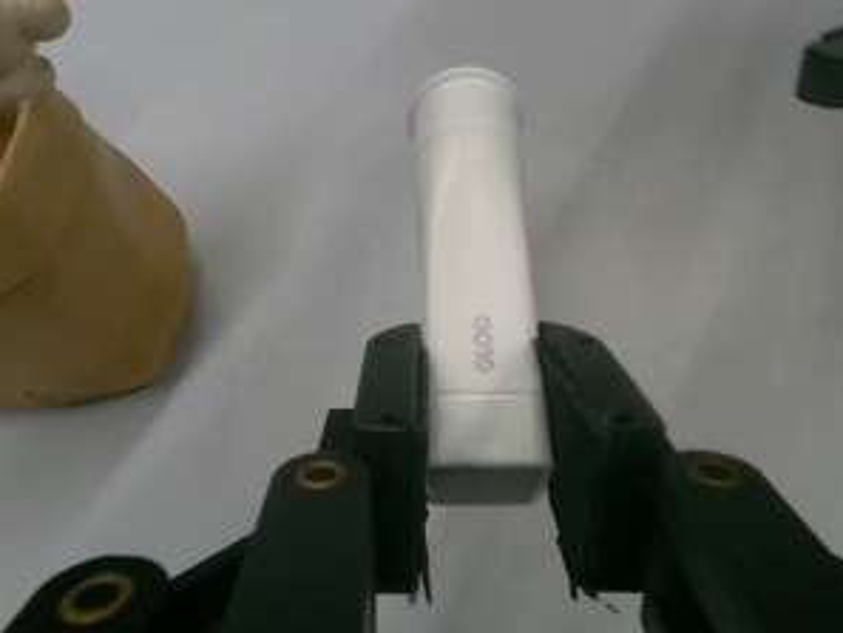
which is nearer, the tan cloth pouch or the white plastic glue tube
[A] the white plastic glue tube
[B] the tan cloth pouch
[A]
Is the breadth of the white plastic glue tube smaller than 3 cm?
[A] No
[B] Yes
[B]
If you stretched a string from the tan cloth pouch near [1, 271] straight to the white plastic glue tube near [486, 424], how long would it be?
[A] 1 cm
[B] 2 cm
[C] 11 cm
[D] 5 cm
[C]
